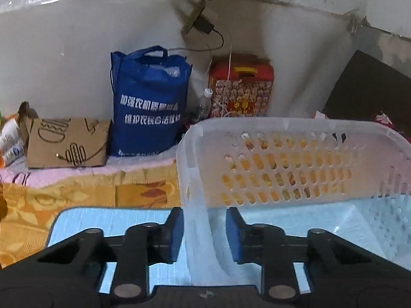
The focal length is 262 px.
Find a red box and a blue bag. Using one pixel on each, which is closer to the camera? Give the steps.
Red box: pixel (241, 91), depth ~ 98.4 cm
Blue bag: pixel (148, 101), depth ~ 77.9 cm
Depths: 77.9 < 98.4
Closer to the camera: blue bag
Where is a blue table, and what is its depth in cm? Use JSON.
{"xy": [120, 221], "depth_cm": 29.3}
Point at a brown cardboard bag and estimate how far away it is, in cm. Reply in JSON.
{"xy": [67, 138], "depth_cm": 82.2}
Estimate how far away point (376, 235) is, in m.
0.278
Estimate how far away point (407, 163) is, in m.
0.249
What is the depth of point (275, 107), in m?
1.153
